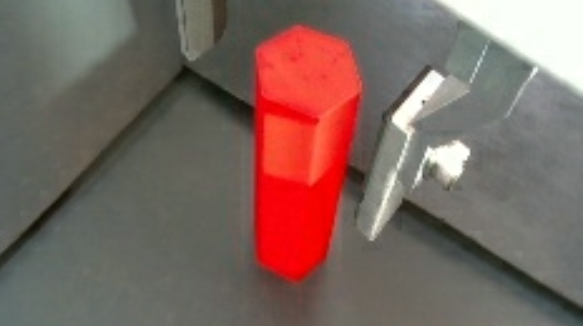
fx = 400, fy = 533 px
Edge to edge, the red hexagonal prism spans 4 cm.
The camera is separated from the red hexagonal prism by 17 cm.
